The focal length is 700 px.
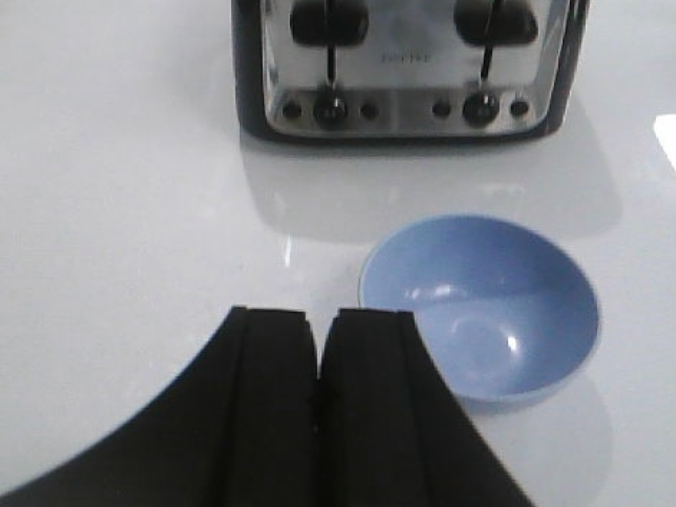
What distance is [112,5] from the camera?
730mm

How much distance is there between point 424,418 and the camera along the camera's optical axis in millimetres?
89

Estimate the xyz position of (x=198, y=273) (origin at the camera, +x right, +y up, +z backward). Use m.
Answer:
(-0.096, -0.014, -0.484)

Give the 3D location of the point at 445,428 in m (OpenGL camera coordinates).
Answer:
(0.013, -0.021, -0.087)

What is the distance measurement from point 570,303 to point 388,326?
33.3 centimetres

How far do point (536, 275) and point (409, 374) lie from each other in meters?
0.36

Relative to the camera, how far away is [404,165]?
1.837 ft

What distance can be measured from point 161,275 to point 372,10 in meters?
0.23

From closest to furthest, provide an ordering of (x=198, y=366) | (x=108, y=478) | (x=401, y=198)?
(x=108, y=478)
(x=198, y=366)
(x=401, y=198)

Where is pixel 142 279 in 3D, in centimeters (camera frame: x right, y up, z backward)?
(-13.3, -1.7, -48.1)

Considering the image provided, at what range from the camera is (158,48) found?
0.67 meters

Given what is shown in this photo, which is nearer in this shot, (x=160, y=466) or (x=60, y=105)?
(x=160, y=466)

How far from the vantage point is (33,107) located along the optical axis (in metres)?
0.61

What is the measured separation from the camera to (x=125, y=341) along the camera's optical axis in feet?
1.47

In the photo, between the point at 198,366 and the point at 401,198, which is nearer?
the point at 198,366

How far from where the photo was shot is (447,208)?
20.72 inches

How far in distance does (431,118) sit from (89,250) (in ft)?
0.89

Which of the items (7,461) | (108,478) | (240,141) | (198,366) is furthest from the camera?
(240,141)

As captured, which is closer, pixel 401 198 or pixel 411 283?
pixel 411 283

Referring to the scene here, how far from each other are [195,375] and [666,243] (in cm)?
48.0

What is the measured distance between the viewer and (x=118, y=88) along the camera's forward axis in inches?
24.75

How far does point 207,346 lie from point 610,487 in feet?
1.14

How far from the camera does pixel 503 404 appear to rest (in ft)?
1.19
